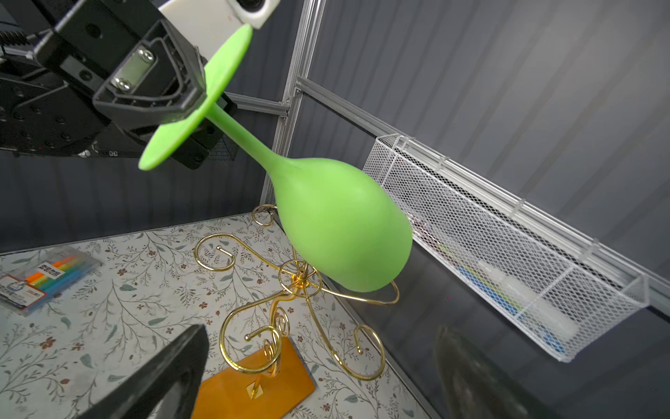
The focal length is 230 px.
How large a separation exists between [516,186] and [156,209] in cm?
90.3

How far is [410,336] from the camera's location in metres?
0.588

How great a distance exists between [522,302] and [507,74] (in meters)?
0.340

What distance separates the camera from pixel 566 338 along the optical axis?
0.293 metres

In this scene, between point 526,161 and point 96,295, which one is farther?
point 96,295

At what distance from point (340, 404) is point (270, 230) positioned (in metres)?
0.526

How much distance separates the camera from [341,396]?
0.501 meters

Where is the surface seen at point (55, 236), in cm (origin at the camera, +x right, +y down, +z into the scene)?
(-68.2, 7.8, 59.8)

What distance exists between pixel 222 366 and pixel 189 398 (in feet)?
1.610

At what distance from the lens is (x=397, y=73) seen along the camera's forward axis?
0.535 meters

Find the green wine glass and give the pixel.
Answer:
(340,232)

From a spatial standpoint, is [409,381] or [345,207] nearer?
[345,207]

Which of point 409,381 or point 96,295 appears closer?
point 96,295

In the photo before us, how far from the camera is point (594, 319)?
269 mm

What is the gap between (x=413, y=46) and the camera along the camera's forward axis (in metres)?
0.502

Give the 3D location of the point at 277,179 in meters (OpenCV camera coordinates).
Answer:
(-0.027, -0.014, 0.141)

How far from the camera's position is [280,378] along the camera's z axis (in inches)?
18.59

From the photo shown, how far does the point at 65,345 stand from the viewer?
0.421 meters
